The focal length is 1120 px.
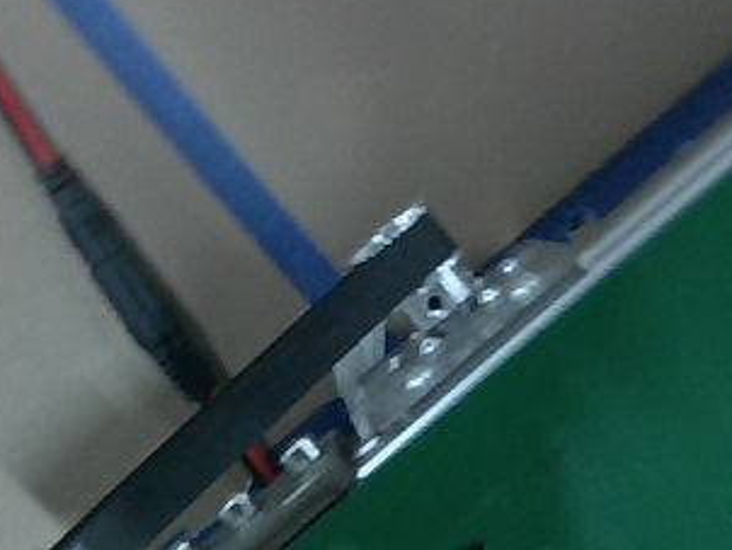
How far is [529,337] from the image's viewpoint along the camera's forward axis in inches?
7.55

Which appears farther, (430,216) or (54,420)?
(54,420)

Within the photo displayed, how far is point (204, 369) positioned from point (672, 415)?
0.11 metres

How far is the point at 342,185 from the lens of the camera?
0.26m

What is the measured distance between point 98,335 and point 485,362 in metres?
0.11

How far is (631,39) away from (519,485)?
0.386 ft

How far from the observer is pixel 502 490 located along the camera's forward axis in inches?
7.61

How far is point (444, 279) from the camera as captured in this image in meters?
0.22

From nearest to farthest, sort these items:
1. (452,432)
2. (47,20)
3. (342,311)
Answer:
(452,432) < (342,311) < (47,20)

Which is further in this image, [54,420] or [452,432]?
[54,420]

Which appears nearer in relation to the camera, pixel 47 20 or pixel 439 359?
pixel 439 359

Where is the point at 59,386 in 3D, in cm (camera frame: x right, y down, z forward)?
(-7.1, 2.6, 25.9)

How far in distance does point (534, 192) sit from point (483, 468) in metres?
0.09

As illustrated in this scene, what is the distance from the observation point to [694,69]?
0.26 meters

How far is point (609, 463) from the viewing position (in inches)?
7.64

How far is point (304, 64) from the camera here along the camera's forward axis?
0.26 m

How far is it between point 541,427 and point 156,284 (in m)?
0.10

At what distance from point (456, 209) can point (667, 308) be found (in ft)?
0.26

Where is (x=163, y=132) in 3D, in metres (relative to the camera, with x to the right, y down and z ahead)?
(-0.045, -0.032, 0.257)

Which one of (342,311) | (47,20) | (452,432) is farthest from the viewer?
(47,20)

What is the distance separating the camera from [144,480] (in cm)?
20.2

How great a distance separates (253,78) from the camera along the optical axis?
25.7 cm

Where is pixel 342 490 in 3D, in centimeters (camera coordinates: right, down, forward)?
(-0.4, 3.7, 19.2)
